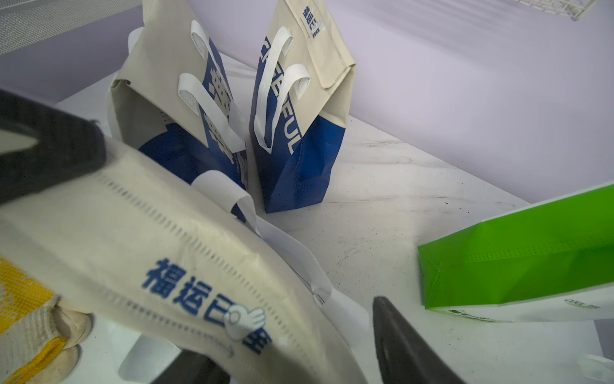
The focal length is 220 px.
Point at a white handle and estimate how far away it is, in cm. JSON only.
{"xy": [192, 92], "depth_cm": 20.5}
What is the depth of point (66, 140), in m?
0.065
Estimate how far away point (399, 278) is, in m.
0.377
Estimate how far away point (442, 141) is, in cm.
53.8
